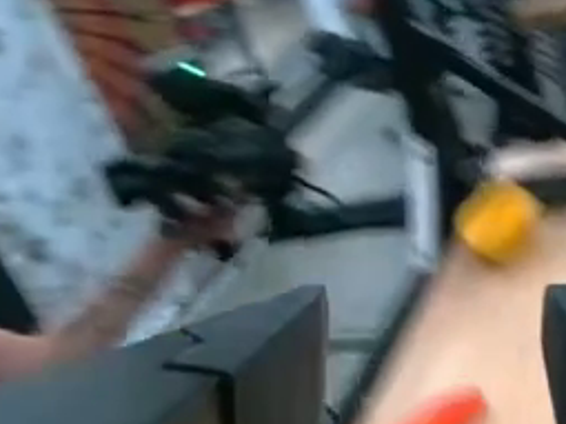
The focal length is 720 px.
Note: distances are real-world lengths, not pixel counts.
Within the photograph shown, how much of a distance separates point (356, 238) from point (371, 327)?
230 millimetres

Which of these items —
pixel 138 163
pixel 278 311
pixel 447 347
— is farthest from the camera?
pixel 138 163

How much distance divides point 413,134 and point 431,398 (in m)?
0.301

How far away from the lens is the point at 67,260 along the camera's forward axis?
7.669ft

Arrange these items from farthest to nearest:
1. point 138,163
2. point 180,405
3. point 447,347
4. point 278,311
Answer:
point 138,163
point 447,347
point 278,311
point 180,405

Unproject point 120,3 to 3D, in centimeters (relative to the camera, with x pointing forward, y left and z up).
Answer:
(251.4, 54.1, 71.0)

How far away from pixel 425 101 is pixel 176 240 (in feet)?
0.941

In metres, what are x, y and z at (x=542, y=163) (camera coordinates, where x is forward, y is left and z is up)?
(0.831, -0.311, 0.059)

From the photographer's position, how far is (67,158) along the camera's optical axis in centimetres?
234.6

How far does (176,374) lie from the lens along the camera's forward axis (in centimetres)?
6.5

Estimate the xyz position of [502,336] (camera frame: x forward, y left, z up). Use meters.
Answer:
(0.602, -0.189, -0.106)

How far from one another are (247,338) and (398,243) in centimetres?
79.0

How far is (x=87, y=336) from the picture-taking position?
2.283 ft

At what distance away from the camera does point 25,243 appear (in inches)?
88.97

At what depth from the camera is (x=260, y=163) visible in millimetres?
724

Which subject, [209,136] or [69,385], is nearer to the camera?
[69,385]

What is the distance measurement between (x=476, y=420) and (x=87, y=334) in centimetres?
36.8

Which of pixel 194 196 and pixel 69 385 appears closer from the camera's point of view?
pixel 69 385

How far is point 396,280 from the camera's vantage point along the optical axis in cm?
76.6

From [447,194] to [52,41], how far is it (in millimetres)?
1848

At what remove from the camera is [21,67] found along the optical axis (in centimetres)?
226.8

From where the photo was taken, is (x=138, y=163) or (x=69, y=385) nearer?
(x=69, y=385)

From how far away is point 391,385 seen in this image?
603mm
